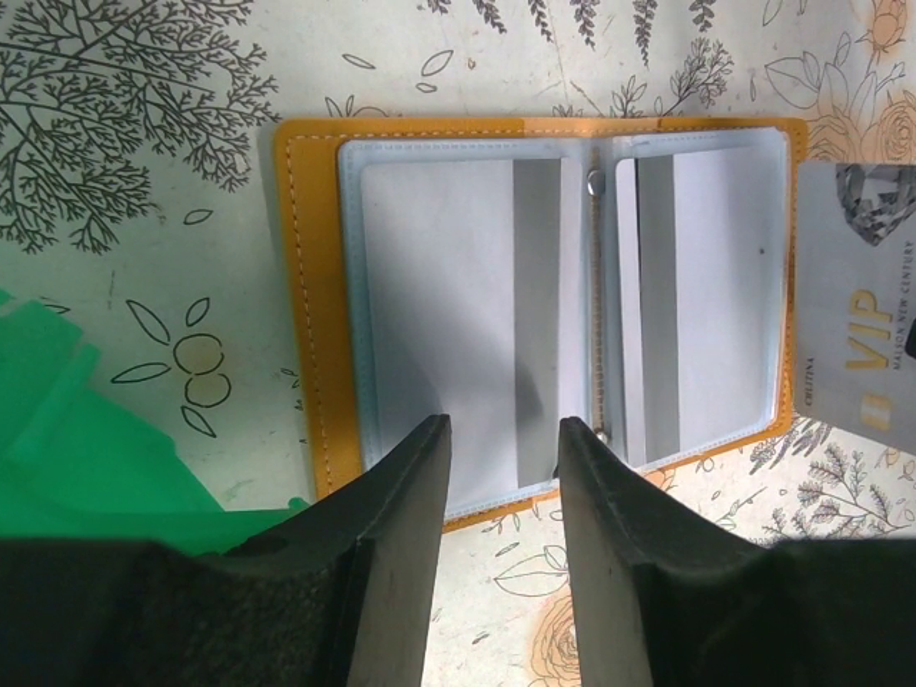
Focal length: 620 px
Prompt: Need to know: does aligning with the whitish-grey credit card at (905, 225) require a leftward move of the jaws? (Y/N)
Response: N

Prompt: How far forward along the approach axis does the whitish-grey credit card sit relative to the gripper's fingertips? Measure in inches.
Response: About 1.7 inches

